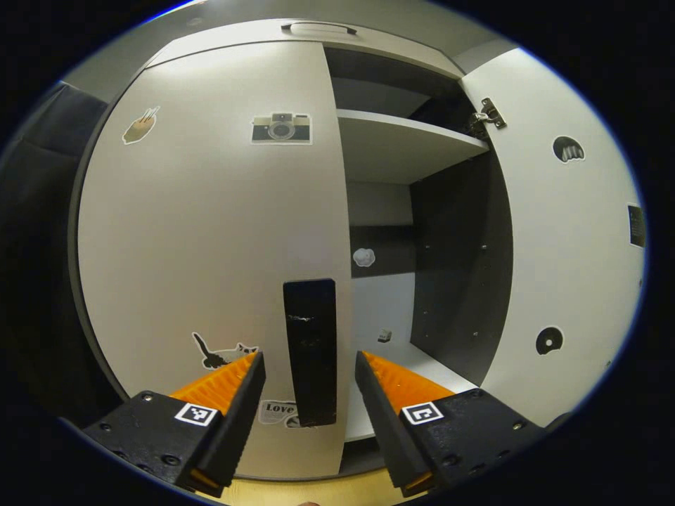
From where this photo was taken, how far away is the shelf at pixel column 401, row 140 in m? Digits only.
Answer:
0.251
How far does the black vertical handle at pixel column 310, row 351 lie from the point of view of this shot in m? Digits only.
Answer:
0.122
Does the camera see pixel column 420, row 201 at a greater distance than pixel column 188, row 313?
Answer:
yes
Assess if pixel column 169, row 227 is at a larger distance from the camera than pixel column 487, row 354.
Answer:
no
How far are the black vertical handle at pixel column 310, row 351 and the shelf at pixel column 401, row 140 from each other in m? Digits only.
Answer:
0.284
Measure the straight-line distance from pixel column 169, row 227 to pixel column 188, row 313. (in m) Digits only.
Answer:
0.076
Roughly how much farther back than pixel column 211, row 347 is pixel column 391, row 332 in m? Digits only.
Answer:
0.336
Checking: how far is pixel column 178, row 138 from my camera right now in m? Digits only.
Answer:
0.126
